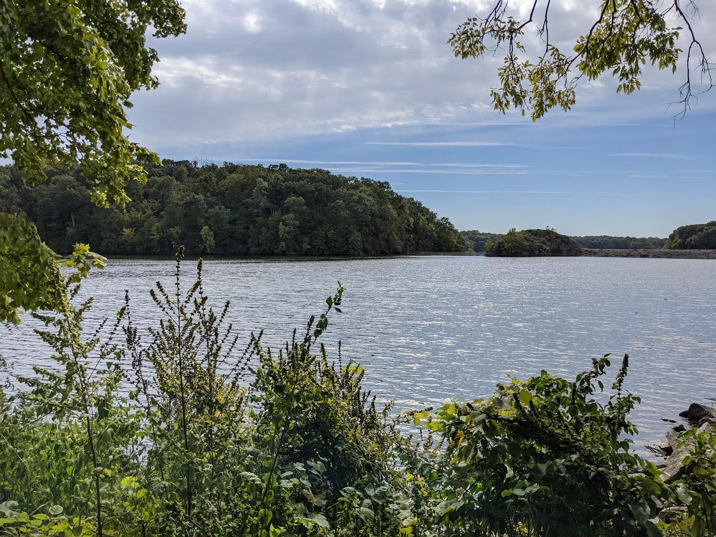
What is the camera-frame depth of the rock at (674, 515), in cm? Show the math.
Edges: (658, 517), (687, 509)
Physical size parallel to the image plane: about 28.2 cm
Size in pixels = sqrt((687 - 658)^2 + (517 - 509)^2) = 30 px
Focal length: about 500 px
Depth = focal length * physical size / size in pixels = 500 * 28.2 / 30 = 470.0 cm
